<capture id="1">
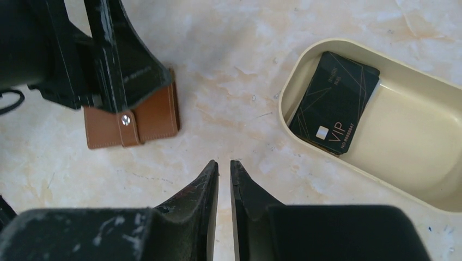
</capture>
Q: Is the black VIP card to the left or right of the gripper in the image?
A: Right
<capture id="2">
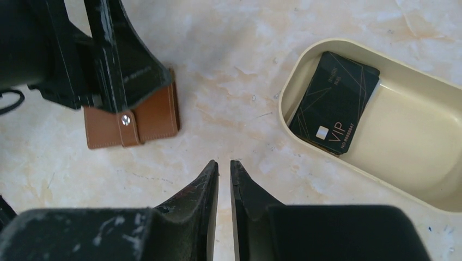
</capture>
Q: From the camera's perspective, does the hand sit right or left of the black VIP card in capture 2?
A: Left
